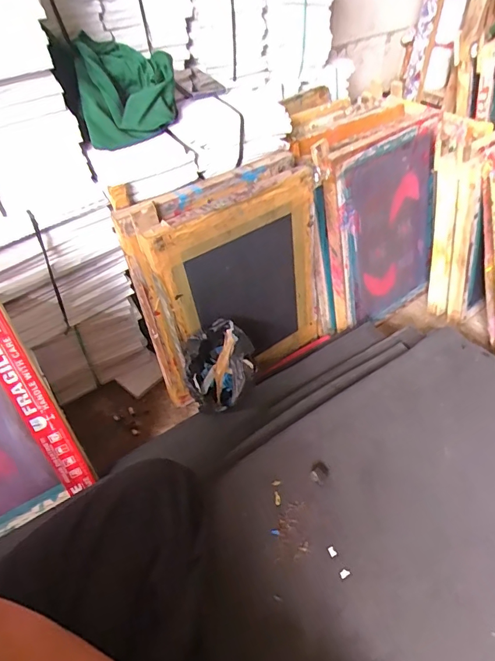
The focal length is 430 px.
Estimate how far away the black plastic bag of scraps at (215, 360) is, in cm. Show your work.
Edge pixels: (219, 319), (219, 412)
Real size ≈ 17.8 cm
Size in pixels = 412 − 319 = 93 px
Distance from the camera = focal length × real size ÷ size in pixels = 430 × 17.8 ÷ 93 = 82.3 cm
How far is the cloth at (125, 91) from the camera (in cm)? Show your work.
Edge pixels: (114, 41), (114, 150)
Real size ≈ 20.2 cm
Size in pixels = 150 − 41 = 109 px
Distance from the camera = focal length × real size ÷ size in pixels = 430 × 20.2 ÷ 109 = 79.7 cm
